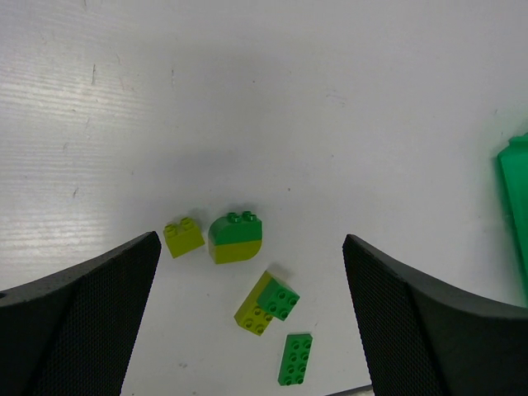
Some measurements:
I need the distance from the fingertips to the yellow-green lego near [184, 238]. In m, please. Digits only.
0.158
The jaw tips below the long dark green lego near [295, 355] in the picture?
no
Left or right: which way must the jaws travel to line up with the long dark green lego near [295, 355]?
right
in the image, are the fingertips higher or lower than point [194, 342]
higher
